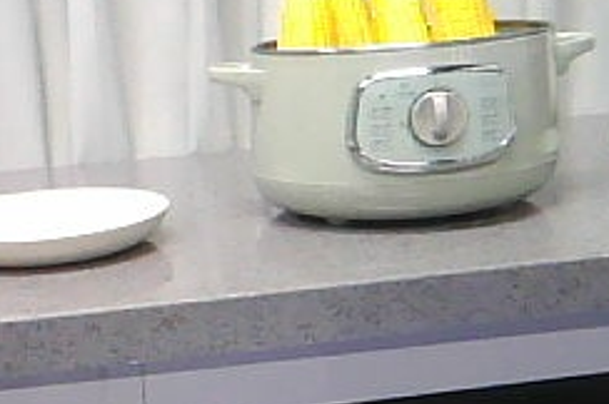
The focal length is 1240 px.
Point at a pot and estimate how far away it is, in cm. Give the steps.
Pixel: (388, 133)
Edges: (399, 46), (415, 217)
Size in pixels = √((415 - 399)² + (217 - 46)²) = 172 px
Actual size ≈ 12.8 cm
Distance from the camera = focal length · actual size / size in pixels = 1240 · 12.8 / 172 = 92.3 cm
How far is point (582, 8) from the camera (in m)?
1.476
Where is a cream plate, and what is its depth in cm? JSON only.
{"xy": [28, 220], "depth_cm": 98.3}
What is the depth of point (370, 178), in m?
0.936
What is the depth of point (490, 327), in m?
0.835
